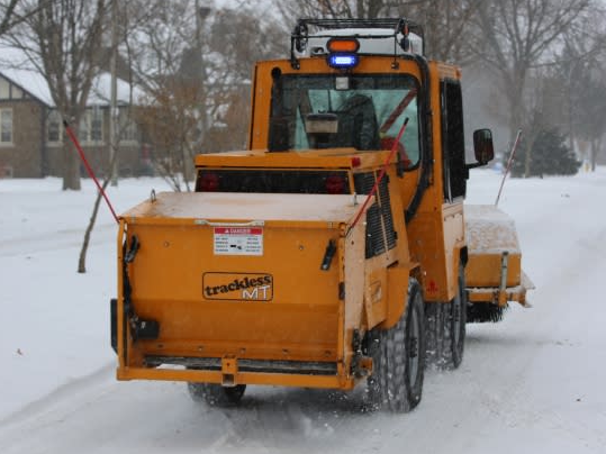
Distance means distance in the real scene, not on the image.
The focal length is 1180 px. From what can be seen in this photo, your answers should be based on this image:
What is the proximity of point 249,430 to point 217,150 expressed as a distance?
17.6 metres

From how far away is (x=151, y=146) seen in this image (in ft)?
80.4

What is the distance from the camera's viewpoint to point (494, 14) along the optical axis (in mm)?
53188

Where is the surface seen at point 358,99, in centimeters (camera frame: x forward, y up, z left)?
(933, 101, -43)

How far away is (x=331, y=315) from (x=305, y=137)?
9.43 ft

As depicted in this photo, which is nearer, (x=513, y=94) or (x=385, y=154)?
(x=385, y=154)

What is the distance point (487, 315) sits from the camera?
39.4 feet

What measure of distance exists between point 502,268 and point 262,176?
14.2 feet

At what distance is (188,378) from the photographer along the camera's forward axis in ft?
23.5

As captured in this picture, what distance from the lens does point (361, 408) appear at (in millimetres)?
8369

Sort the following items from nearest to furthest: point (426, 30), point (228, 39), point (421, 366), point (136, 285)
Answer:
point (136, 285) < point (421, 366) < point (426, 30) < point (228, 39)

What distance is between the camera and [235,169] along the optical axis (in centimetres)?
792

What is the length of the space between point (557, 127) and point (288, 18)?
35970 millimetres

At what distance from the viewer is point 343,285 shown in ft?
22.4

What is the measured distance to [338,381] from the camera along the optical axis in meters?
6.94

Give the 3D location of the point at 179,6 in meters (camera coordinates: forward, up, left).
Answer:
(49.57, 9.24, 5.17)

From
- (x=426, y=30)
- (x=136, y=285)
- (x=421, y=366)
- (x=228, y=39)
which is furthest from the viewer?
(x=228, y=39)

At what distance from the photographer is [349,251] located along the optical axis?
22.6 ft

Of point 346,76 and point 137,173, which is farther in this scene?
point 137,173

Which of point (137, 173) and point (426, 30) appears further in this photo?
point (137, 173)

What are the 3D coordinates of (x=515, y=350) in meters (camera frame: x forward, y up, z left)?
(11.32, -1.18, -2.04)

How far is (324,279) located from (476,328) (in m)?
6.50

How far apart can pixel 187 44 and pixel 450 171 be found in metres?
46.9
